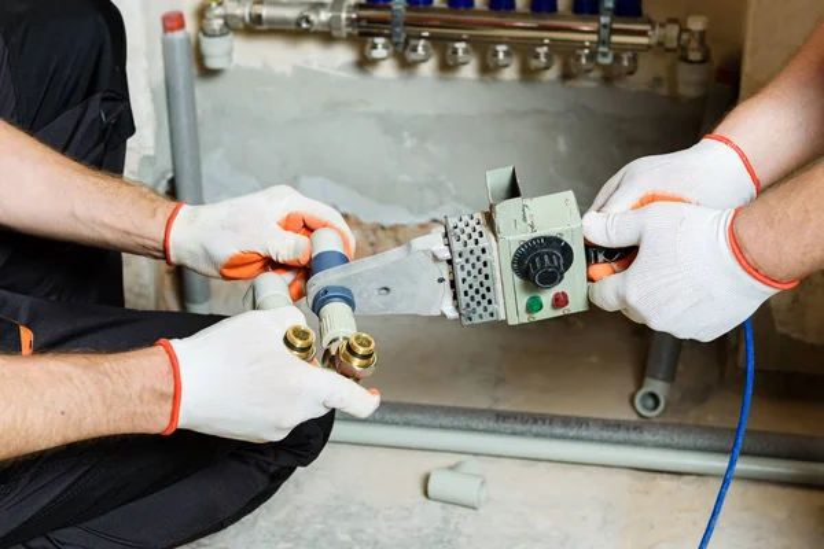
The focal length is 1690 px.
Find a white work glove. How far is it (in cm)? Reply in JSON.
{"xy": [254, 380], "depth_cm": 143.5}
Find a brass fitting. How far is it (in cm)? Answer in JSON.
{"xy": [353, 357], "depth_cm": 141.3}
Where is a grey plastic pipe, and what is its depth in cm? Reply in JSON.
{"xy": [183, 139], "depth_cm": 218.6}
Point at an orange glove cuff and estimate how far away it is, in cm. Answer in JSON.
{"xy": [176, 386], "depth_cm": 143.1}
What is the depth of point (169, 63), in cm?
214.7
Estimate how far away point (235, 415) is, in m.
1.451
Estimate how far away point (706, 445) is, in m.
1.871
